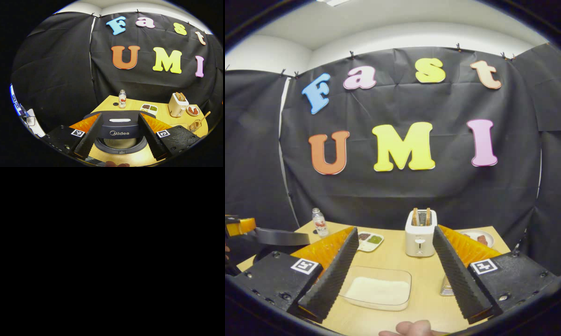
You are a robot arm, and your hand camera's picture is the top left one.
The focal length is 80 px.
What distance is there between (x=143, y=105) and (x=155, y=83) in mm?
299

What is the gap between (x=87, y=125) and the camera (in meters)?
0.099

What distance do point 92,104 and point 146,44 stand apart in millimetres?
1094

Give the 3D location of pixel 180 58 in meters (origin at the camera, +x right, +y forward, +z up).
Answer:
(0.681, 0.463, 0.295)

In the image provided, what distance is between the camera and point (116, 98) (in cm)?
75.8

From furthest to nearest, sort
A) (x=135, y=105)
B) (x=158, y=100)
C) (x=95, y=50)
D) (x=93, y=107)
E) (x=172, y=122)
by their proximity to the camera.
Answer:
(x=93, y=107) → (x=95, y=50) → (x=158, y=100) → (x=135, y=105) → (x=172, y=122)

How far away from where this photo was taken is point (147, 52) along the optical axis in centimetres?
62.7

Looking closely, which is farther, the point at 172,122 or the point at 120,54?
the point at 120,54

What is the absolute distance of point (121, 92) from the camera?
561 mm

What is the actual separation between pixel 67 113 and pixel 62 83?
38.4 centimetres

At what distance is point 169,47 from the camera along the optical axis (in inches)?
19.49

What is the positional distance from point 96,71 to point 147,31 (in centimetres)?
81.9

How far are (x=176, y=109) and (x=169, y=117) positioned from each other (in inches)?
3.83

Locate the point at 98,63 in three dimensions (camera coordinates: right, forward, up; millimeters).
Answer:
(-158, 838, 269)

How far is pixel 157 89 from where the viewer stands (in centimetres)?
66.0

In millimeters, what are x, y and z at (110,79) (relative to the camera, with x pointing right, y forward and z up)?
(-8, 858, 56)

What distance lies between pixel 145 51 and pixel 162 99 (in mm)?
625

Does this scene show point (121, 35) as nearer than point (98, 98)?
Yes

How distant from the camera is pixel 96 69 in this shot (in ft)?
2.992

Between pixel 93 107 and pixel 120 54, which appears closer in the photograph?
pixel 120 54

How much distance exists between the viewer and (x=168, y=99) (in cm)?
62.9

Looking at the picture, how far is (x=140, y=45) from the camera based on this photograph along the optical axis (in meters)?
0.630

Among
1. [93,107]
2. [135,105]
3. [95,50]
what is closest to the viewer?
[135,105]
